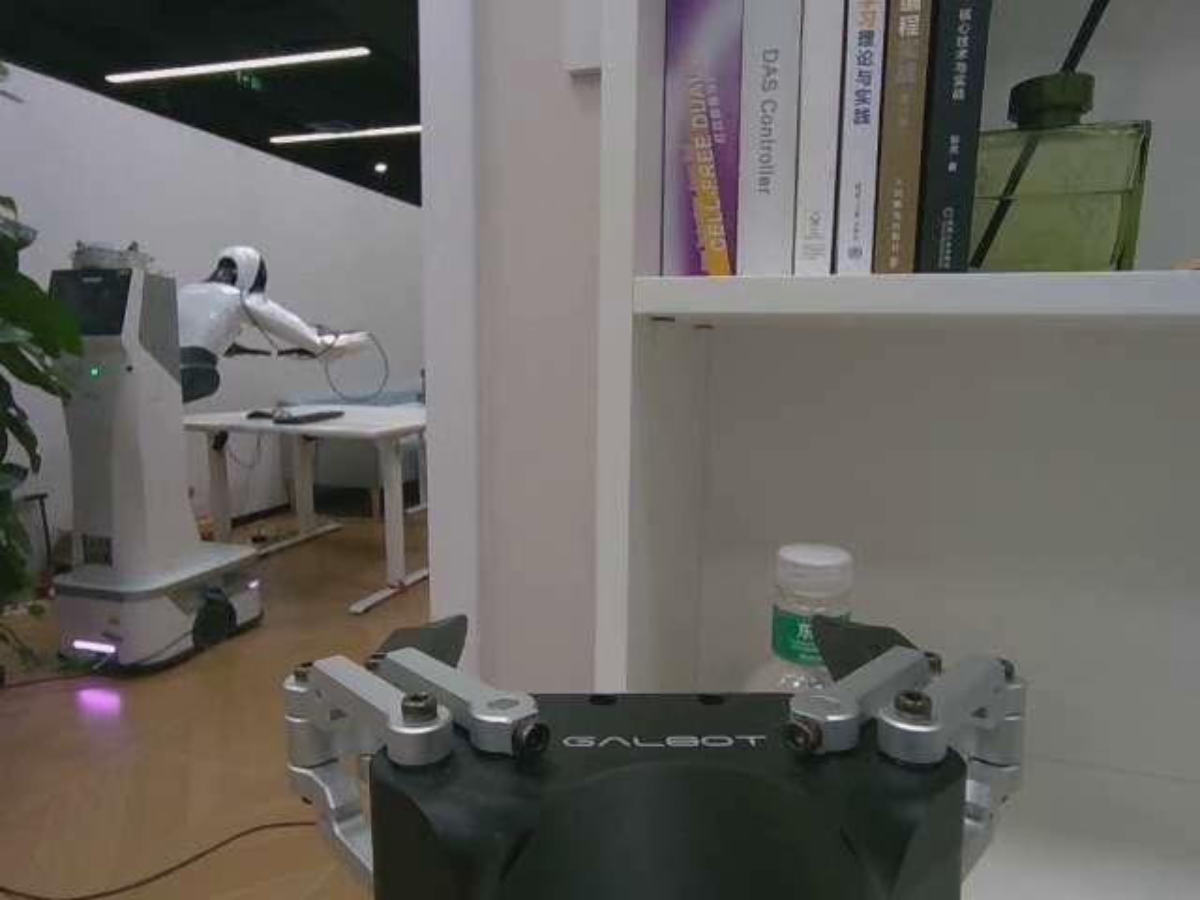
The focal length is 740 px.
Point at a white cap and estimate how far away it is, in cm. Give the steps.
Position in the image: (818, 570)
Edges: (777, 570), (852, 570)
Size in pixels = 852 - 777 = 75 px
Actual size ≈ 3.8 cm
Depth = focal length * actual size / size in pixels = 740 * 3.8 / 75 = 37.5 cm
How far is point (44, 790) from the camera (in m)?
1.721
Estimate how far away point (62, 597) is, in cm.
227.2
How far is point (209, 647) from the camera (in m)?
2.512
